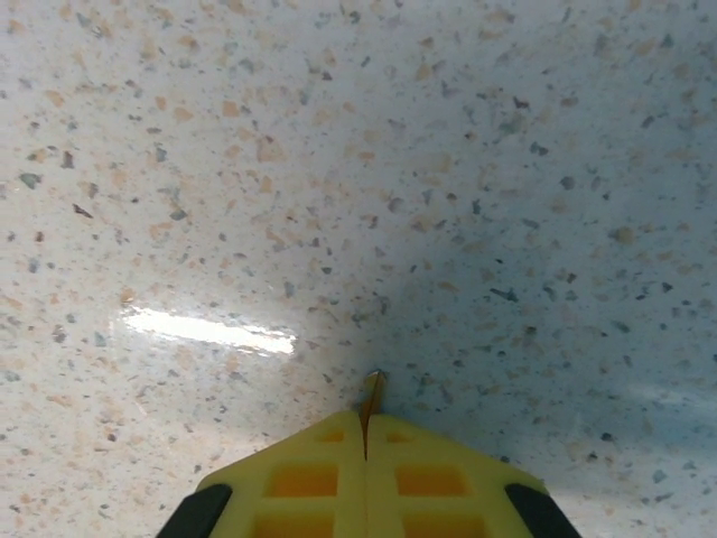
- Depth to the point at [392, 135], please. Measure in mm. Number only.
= 77
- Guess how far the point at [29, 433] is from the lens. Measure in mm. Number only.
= 107
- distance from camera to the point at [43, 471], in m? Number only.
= 0.110
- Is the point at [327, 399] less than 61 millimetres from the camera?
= No
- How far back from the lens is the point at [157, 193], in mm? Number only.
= 86
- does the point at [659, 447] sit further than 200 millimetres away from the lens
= No
